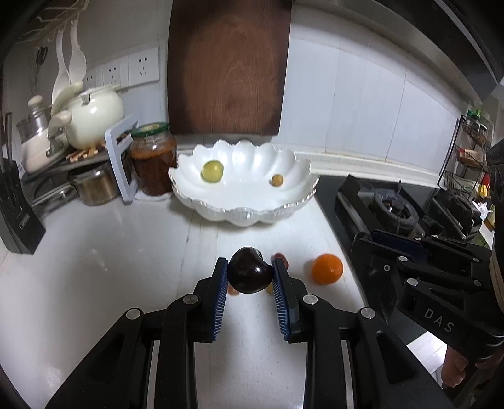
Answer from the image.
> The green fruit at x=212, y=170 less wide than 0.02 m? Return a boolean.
false
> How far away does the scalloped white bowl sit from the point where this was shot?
about 0.379 m
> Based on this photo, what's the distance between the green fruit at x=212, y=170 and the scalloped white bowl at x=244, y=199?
about 0.092 m
